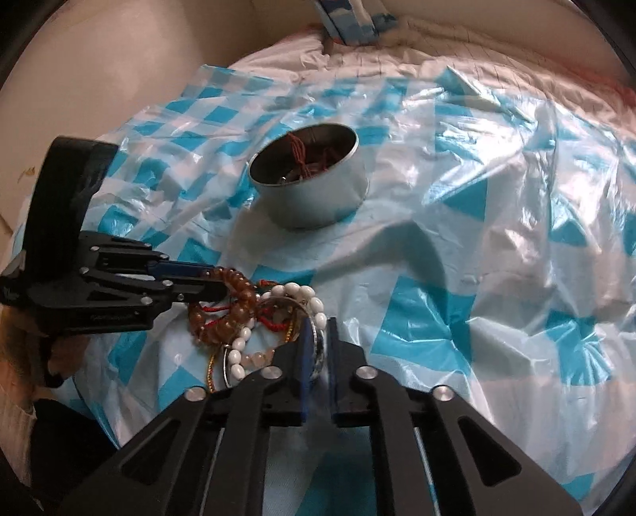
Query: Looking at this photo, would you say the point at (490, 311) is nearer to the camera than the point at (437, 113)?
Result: Yes.
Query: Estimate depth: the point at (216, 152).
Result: 34 cm.
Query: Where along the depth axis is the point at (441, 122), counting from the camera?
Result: 24 cm.
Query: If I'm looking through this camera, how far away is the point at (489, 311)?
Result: 11 cm.
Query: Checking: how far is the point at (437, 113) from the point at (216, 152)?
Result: 34 cm.
